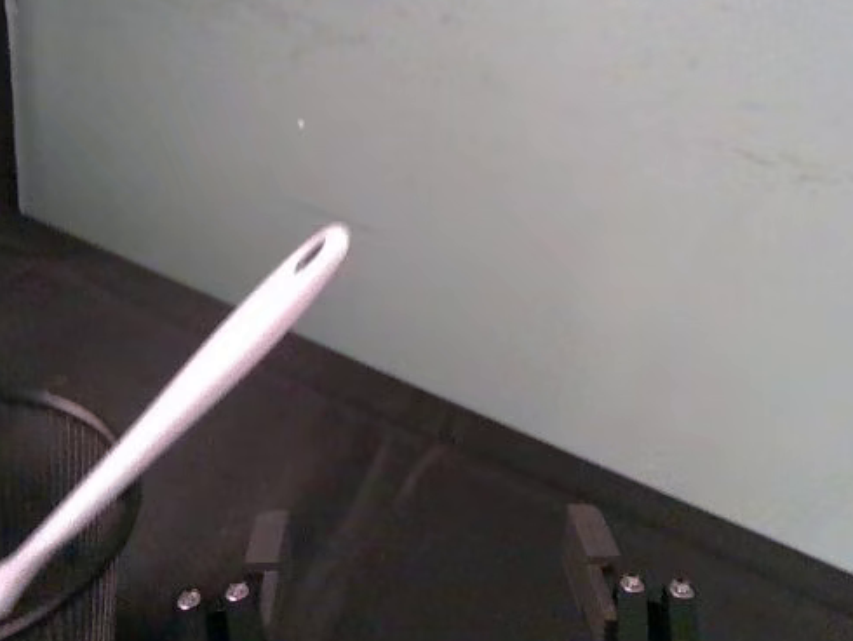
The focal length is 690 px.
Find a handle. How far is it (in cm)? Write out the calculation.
Location: (286, 293)
Edges: (10, 571), (348, 234)
Apparent size = √((348 − 10)² + (571 − 234)²) = 477 px
Actual size ≈ 12.2 cm
Distance = focal length × actual size ÷ apparent size = 690 × 12.2 ÷ 477 = 17.6 cm
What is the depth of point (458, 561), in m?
0.315
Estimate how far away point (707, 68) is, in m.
0.572
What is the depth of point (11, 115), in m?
0.866
